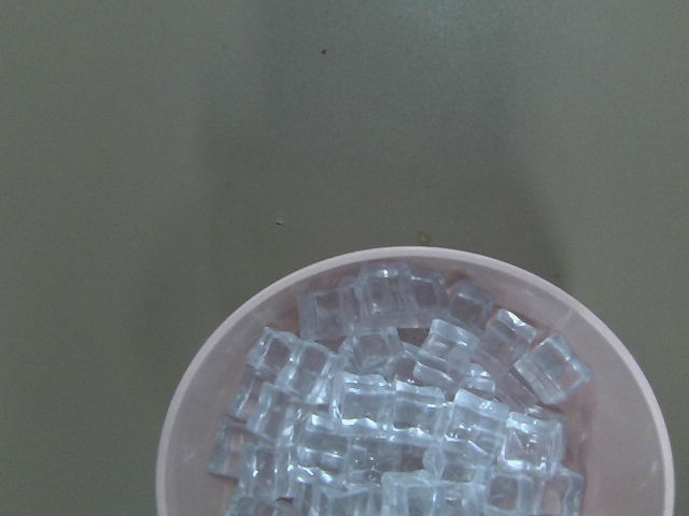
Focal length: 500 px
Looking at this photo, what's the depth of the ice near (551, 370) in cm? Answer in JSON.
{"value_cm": 22.4}

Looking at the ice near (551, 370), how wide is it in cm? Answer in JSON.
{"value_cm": 2.4}

